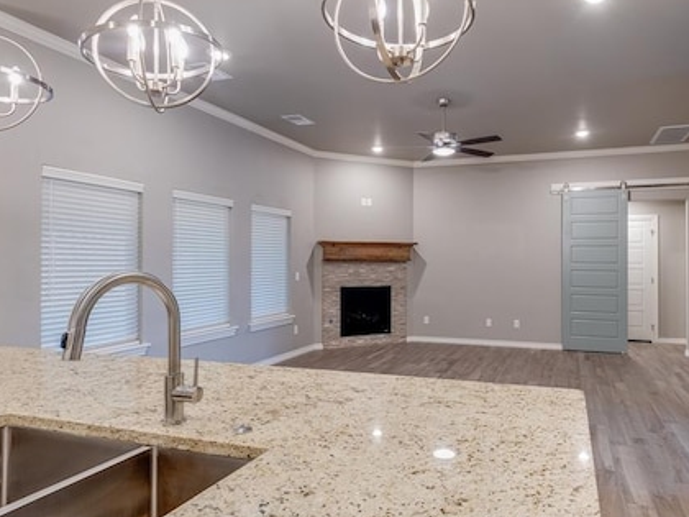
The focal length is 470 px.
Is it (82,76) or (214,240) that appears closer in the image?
(82,76)

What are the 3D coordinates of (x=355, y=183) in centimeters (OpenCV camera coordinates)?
(20, -115, 725)

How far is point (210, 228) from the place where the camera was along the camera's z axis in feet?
17.1

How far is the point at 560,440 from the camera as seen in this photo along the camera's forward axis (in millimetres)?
1018

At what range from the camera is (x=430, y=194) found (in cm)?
744

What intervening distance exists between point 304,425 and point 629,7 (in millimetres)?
3178

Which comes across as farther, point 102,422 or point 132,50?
point 132,50

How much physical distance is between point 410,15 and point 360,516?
3.19m

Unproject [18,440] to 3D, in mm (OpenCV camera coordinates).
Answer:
(-834, 476, 1379)

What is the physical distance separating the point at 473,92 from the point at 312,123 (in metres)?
2.03

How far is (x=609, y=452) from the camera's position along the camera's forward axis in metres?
3.08

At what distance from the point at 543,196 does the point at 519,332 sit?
2.07 metres

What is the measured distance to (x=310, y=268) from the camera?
696cm

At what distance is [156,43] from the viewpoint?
1624 mm

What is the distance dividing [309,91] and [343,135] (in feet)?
5.10

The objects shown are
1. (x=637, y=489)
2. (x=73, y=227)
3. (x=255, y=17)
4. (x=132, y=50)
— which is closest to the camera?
(x=132, y=50)

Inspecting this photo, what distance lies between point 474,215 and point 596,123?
238 centimetres

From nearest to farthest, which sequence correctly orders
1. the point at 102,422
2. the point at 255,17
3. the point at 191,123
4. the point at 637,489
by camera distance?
the point at 102,422 → the point at 637,489 → the point at 255,17 → the point at 191,123

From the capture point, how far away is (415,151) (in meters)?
6.76

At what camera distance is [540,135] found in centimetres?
569

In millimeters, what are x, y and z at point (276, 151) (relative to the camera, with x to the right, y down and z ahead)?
(-824, -1363, 6217)

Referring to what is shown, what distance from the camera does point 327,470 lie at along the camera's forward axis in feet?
3.04

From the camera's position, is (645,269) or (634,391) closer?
(634,391)
